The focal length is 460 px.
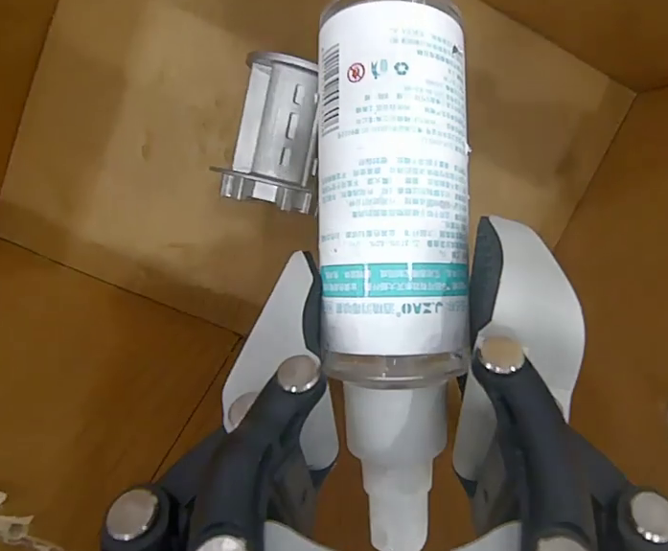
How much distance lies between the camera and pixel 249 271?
0.263 metres

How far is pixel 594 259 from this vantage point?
0.213m

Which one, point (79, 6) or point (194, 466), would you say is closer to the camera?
point (194, 466)

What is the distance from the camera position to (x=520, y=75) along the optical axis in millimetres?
223

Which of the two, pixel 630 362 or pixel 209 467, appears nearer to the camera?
pixel 209 467

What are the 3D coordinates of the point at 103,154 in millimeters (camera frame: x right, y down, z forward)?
(-114, -59, 246)

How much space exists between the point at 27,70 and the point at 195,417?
0.177 meters

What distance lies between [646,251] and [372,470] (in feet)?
0.482

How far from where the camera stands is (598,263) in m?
0.209

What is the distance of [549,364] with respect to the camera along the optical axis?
3.60 inches

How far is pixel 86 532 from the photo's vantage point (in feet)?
0.504

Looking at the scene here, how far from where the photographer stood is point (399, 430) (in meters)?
0.117

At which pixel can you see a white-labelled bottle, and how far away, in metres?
(394, 161), 0.106 metres

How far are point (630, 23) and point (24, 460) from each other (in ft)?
0.882

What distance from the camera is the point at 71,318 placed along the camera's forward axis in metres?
0.234

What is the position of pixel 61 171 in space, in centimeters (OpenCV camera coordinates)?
(-13.4, -5.1, 24.9)

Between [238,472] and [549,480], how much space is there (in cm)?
4.7
